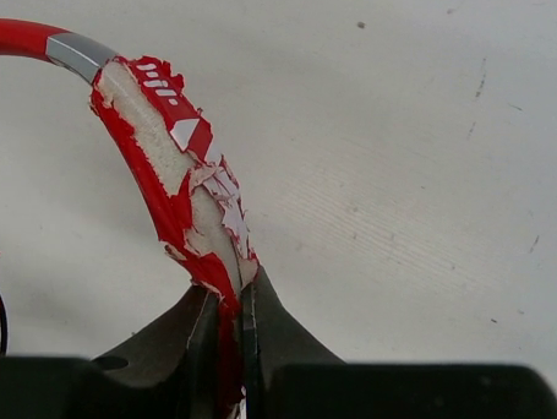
viewer distance to the surface at [208, 289]:
114 millimeters
measured depth of the surface at [70, 65]:
113 millimeters
additional distance the surface at [44, 246] beyond the surface at [216, 212]:
316 millimeters
greater camera distance (the surface at [418, 16], the surface at [227, 207]):
the surface at [418, 16]
depth to the surface at [231, 262]:
115 millimeters
spatial distance the surface at [231, 262] to the surface at [208, 289]:
8 millimeters
